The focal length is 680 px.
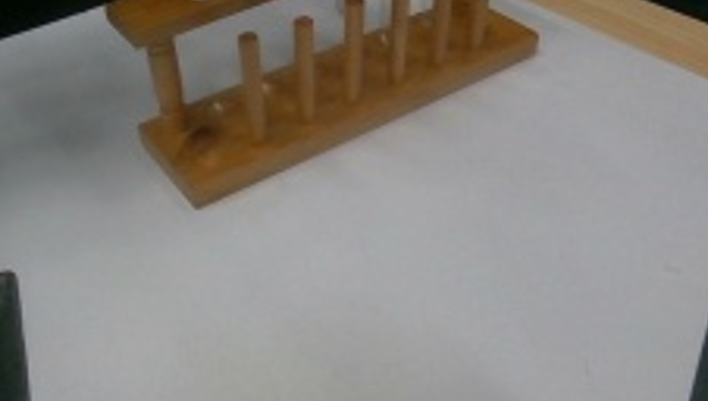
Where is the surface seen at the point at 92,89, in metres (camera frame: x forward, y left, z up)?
(0.423, 0.166, 0.070)

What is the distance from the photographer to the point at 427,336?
28.1 cm

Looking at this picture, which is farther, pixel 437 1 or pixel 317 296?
pixel 437 1

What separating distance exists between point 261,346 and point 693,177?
0.232 m

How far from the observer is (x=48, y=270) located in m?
0.306

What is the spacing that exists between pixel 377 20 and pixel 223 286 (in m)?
0.256

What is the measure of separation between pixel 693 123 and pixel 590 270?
0.135 m

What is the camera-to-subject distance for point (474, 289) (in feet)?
0.988

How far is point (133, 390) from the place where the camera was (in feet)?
0.850

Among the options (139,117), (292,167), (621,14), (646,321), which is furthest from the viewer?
(621,14)

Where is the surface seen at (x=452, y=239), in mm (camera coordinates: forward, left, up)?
(324, -45, -19)

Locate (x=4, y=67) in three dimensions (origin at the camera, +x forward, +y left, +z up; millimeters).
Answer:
(443, 234, 89)

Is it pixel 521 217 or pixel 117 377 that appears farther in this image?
pixel 521 217

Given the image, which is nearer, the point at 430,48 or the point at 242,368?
the point at 242,368

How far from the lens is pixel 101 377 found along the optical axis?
263 millimetres

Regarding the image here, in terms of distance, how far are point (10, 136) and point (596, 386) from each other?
0.336m

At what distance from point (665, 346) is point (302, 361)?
0.145 meters

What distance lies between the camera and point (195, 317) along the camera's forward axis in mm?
287

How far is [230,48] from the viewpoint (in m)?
0.459

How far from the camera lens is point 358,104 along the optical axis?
0.379 m

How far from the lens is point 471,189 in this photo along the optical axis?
1.152ft

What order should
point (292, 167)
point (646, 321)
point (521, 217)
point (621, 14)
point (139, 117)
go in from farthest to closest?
point (621, 14), point (139, 117), point (292, 167), point (521, 217), point (646, 321)

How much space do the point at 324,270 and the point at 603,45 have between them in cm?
25.8
